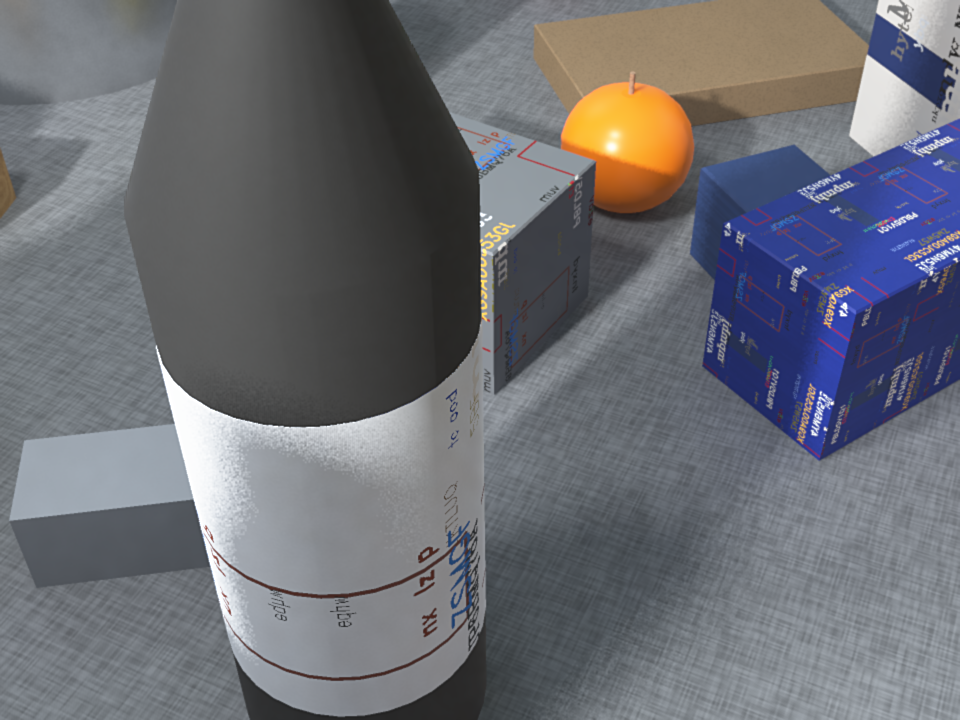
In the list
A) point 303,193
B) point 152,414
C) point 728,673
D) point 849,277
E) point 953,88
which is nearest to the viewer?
point 303,193

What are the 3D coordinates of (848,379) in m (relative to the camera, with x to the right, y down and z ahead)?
(0.131, 0.007, 0.428)

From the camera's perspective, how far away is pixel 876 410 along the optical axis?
45.6cm

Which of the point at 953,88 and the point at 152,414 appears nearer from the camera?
the point at 152,414

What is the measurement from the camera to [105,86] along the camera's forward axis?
0.67 meters

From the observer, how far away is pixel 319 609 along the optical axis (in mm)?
297

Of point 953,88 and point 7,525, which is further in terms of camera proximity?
point 953,88

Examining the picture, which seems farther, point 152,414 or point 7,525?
point 152,414

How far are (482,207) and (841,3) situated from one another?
395 millimetres

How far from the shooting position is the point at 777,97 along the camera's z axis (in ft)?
2.09

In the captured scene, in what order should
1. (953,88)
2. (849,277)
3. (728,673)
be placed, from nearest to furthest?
(728,673), (849,277), (953,88)

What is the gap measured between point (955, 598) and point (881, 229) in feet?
0.44

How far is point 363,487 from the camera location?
0.27 meters

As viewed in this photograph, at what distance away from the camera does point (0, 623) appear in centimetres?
40.1

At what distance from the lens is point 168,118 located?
0.758 ft

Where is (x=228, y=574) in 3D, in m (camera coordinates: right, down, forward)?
(-0.064, 0.054, 0.305)

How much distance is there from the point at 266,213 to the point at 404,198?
27 mm

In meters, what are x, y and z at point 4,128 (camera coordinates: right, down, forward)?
(-0.252, -0.123, 0.641)

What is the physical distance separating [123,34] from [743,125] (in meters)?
0.34

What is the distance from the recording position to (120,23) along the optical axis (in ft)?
2.13

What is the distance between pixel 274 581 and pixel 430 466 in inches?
2.00

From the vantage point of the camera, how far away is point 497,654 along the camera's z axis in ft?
1.28

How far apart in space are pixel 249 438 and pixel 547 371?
0.24 meters
